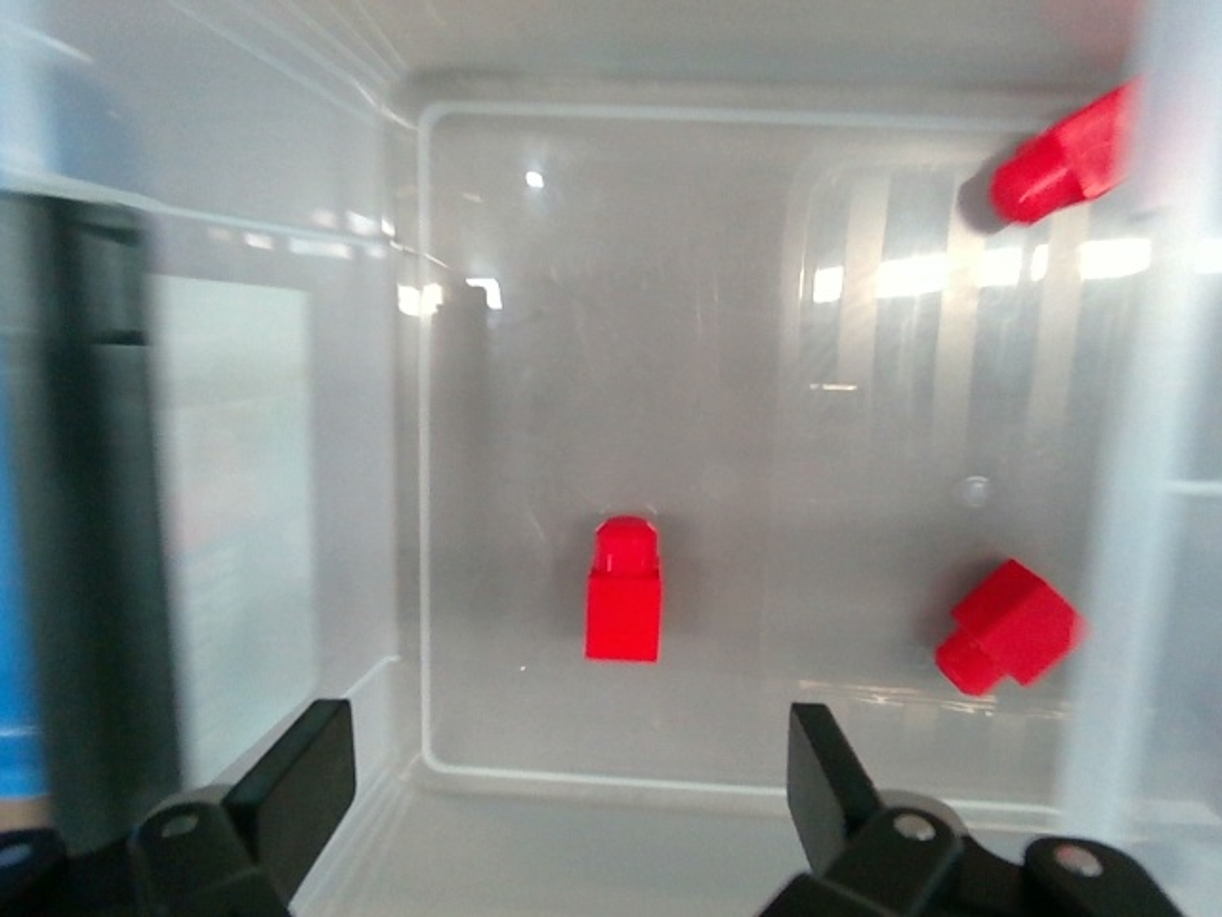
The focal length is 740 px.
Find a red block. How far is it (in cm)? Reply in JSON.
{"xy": [627, 587], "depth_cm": 29.3}
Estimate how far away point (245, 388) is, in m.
0.245
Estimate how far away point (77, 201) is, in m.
0.152
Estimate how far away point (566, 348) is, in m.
0.319
